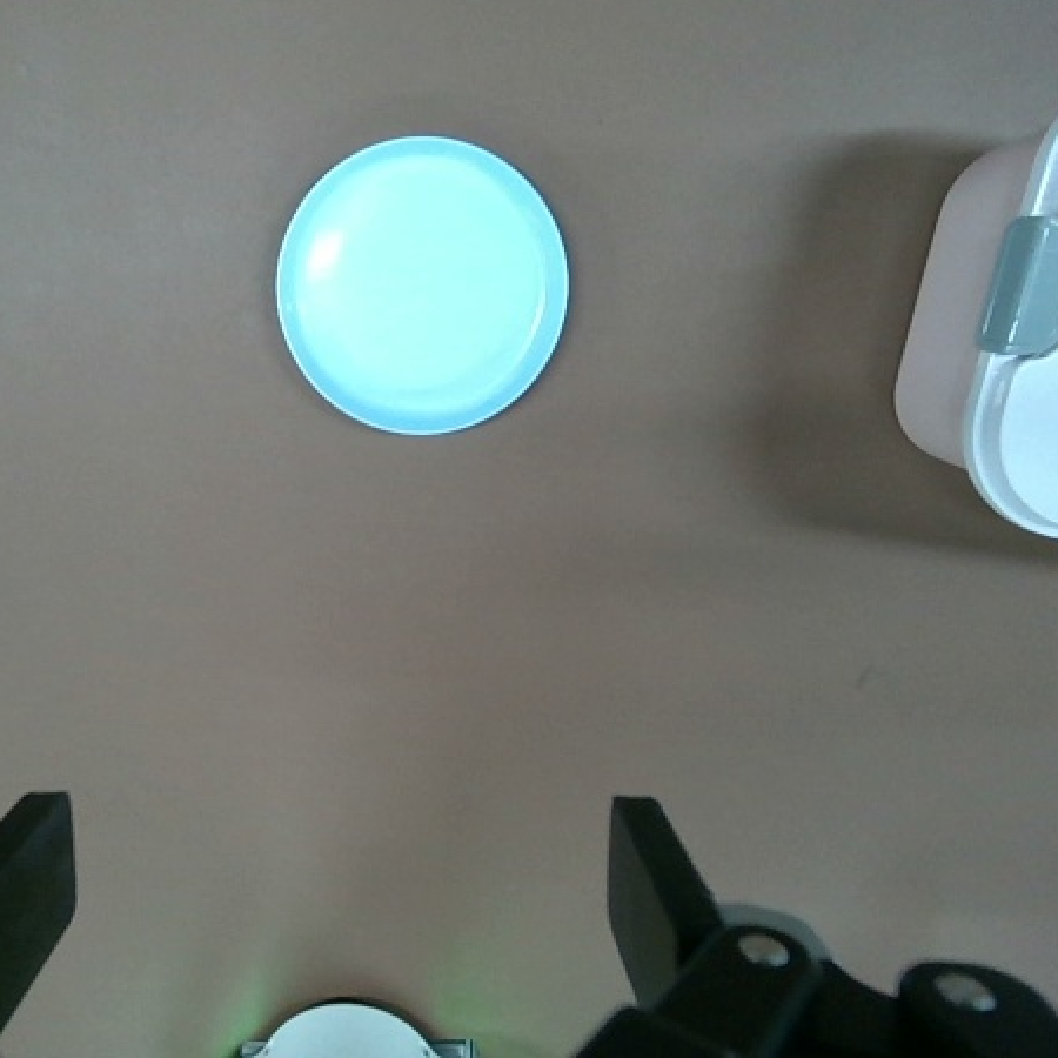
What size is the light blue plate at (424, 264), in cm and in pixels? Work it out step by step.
Real size ≈ 18.6 cm
Edge pixels: (423, 137), (423, 433)
Size in pixels = 433 - 137 = 296 px
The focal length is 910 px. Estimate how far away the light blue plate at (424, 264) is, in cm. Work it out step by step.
Depth = focal length * real size / size in pixels = 910 * 18.6 / 296 = 57.2 cm
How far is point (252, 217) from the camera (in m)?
0.592
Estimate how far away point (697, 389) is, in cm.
60.6
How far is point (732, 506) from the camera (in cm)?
62.2
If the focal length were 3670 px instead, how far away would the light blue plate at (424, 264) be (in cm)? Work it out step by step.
Depth = focal length * real size / size in pixels = 3670 * 18.6 / 296 = 230.6 cm
